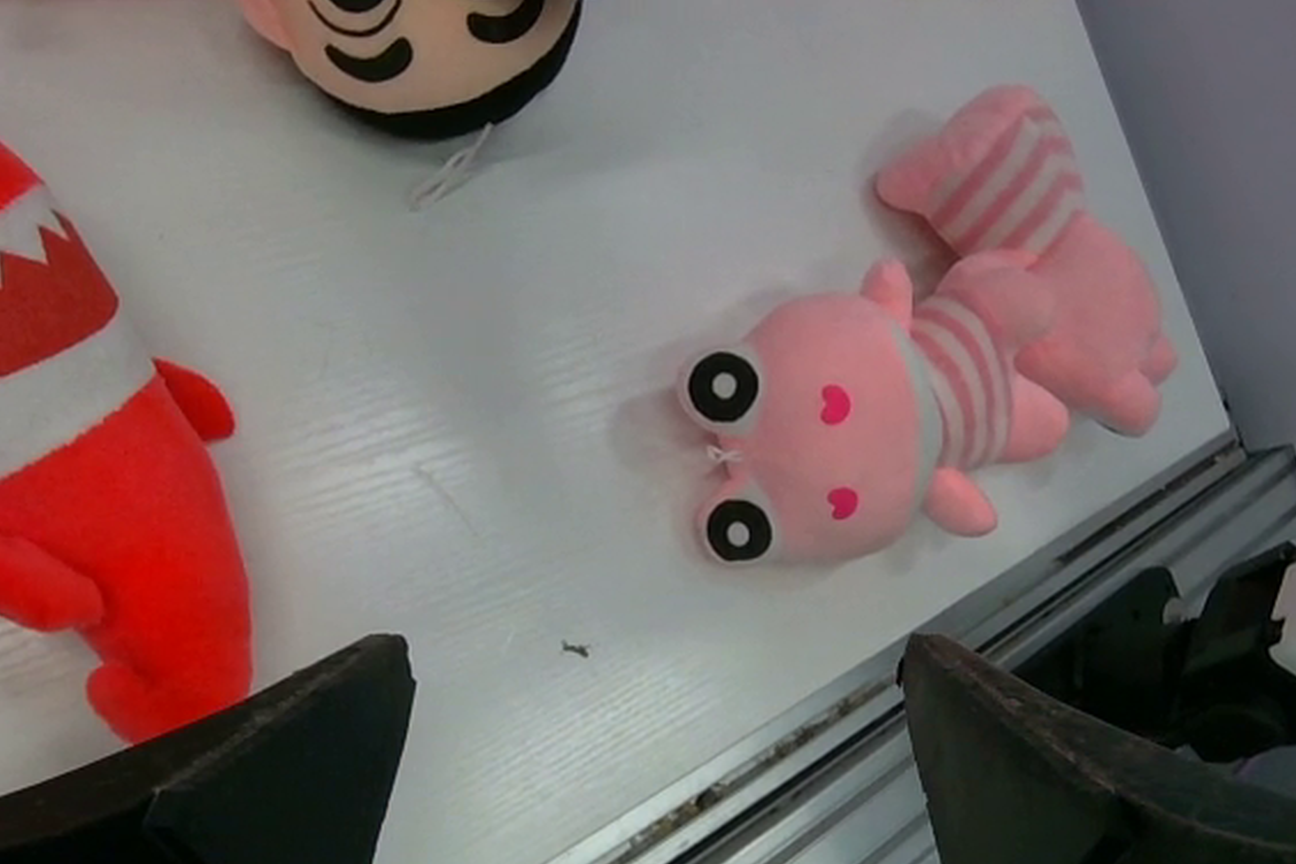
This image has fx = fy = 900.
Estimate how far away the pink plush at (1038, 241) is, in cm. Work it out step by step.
Actual span ≈ 18.4 cm
Opposite edges: (945, 127), (1156, 385)
Span in the image = sqrt((1156 - 945)^2 + (385 - 127)^2) = 333 px
Distance = focal length * actual span / span in the image = 900 * 18.4 / 333 = 49.7 cm
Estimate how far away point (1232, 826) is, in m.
0.07
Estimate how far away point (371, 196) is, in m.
0.35
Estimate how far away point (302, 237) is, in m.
0.34
